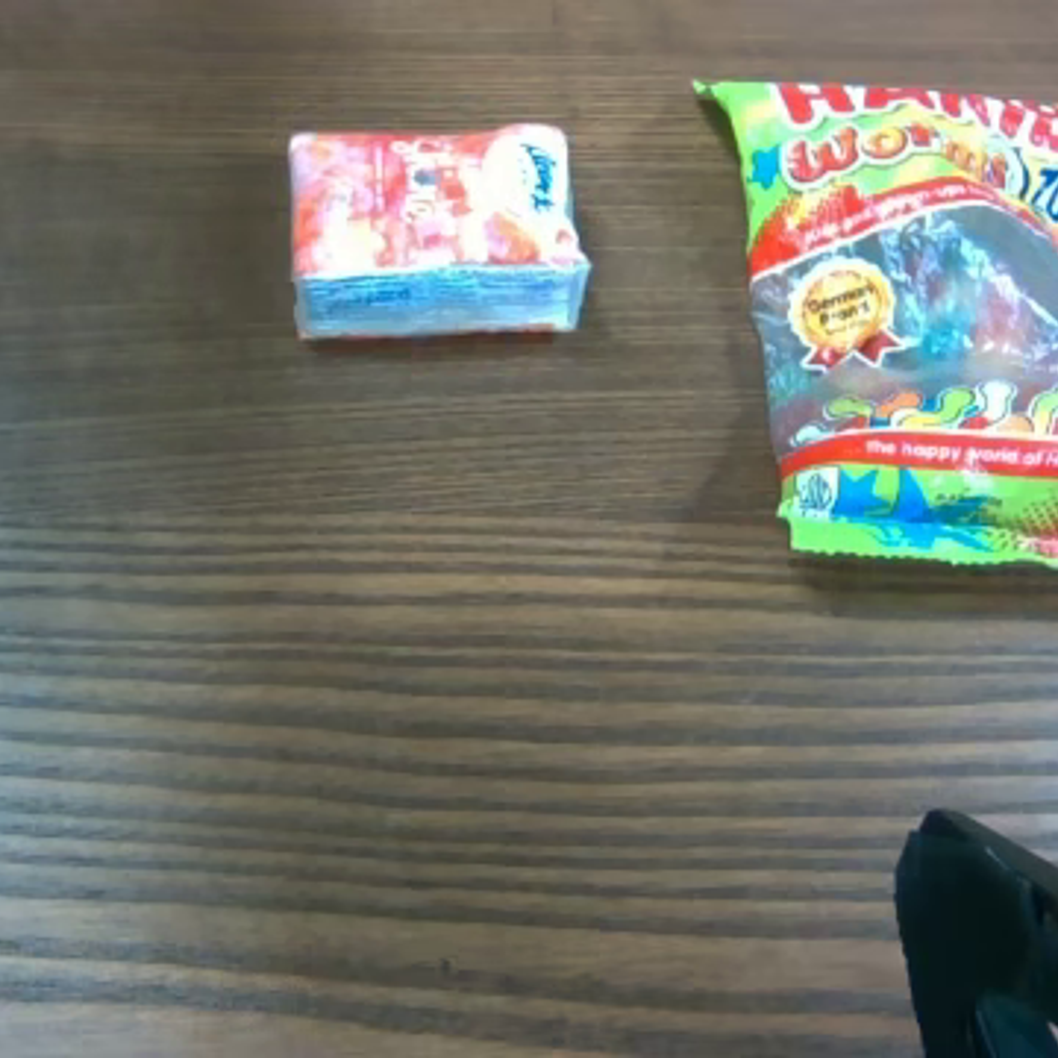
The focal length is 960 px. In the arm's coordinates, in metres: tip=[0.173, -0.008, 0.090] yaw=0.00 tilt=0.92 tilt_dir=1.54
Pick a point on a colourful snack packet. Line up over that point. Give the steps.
Colourful snack packet: at (1015, 424)
Going straight down, the gripper lands at: (387, 937)
Offset right in the picture: about 0.136 m
Offset up in the picture: about 0.103 m
Picture right, in the arm's axes = (cos(yaw), sin(yaw)) = (cos(0.00), sin(0.00)) = (1.000, 0.000)
Picture up, in the arm's axes = (-sin(yaw), cos(yaw)) = (0.000, 1.000)
Move = offset right * picture right + offset up * picture up = 0.136 * (1.000, 0.000) + 0.103 * (0.000, 1.000) = (0.136, 0.103) m
Target = tip + move = (0.173, -0.008) + (0.136, 0.103) = (0.309, 0.095) m
Distance to move = sqrt(0.136^2 + 0.103^2) = 0.171 m
Lined up before the move (within 0.02 m)? 0.171 >= 0.02, so no
